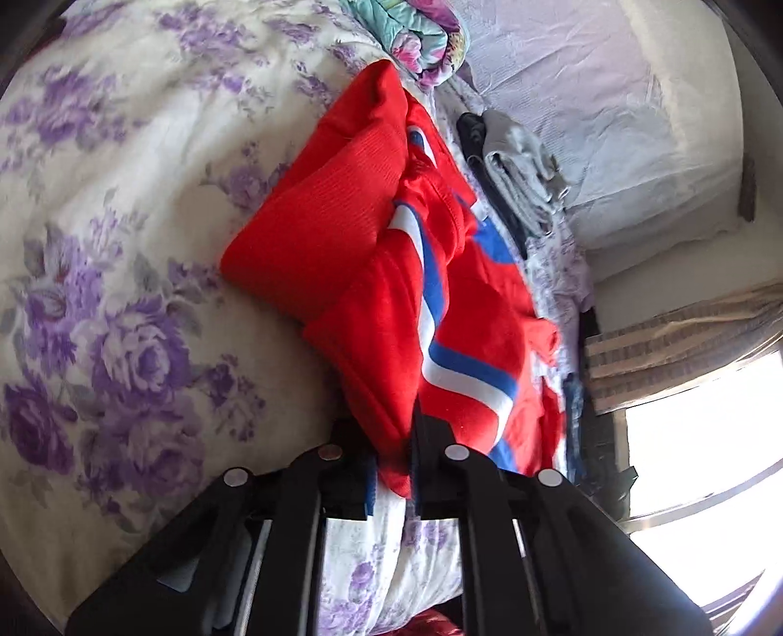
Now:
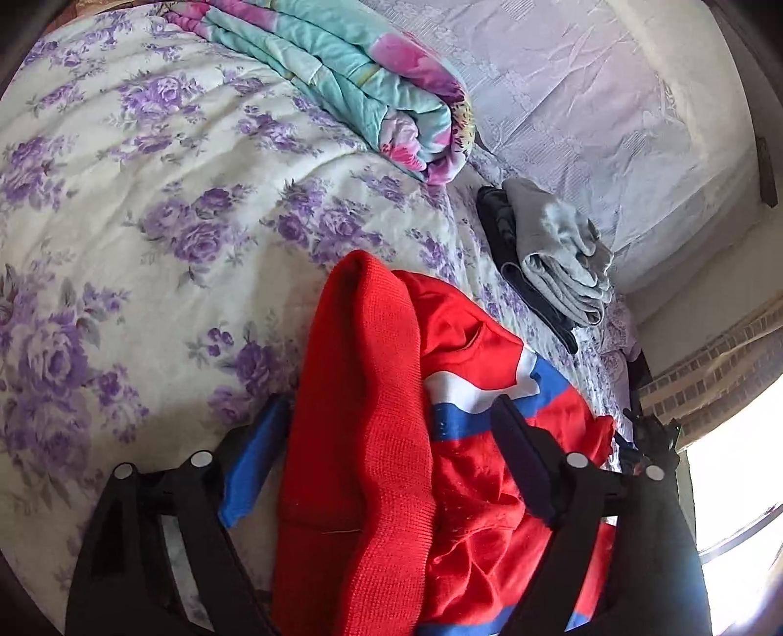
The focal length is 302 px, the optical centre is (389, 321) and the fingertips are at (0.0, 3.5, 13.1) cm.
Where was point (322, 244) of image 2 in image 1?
[353, 69]
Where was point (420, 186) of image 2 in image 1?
[415, 81]
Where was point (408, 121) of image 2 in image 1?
[416, 38]
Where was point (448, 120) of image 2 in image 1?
[444, 42]
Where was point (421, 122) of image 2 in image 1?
[425, 41]
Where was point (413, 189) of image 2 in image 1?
[409, 78]
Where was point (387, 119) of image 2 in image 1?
[401, 33]
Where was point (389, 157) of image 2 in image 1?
[396, 57]
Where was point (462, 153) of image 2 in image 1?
[450, 66]
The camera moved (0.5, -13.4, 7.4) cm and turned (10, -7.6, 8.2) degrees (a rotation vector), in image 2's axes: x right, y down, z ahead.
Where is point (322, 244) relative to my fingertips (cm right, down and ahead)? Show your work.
Match in image 1: (353, 69)
Lens distortion: too large to triangulate
Estimated depth ≈ 15.2 cm
Right of the camera ≈ -3.5 cm
Down from the camera ≈ -4.0 cm
From the fingertips = (right, down, depth) - fingertips = (-3.5, -4.0, 15.2) - (0.0, 3.5, 13.1) = (-3.5, -7.5, 2.1) cm
Is that point where the fingertips would close? no
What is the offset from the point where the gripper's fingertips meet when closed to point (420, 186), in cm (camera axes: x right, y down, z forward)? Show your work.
Match in image 1: (415, 81)
Lens distortion: too large to triangulate
Estimated depth ≈ 27.4 cm
Right of the camera ≈ 3.1 cm
Down from the camera ≈ -13.3 cm
From the fingertips = (right, down, depth) - fingertips = (3.1, -13.3, 27.4) - (0.0, 3.5, 13.1) = (3.1, -16.8, 14.3) cm
Is that point where the fingertips would close? no
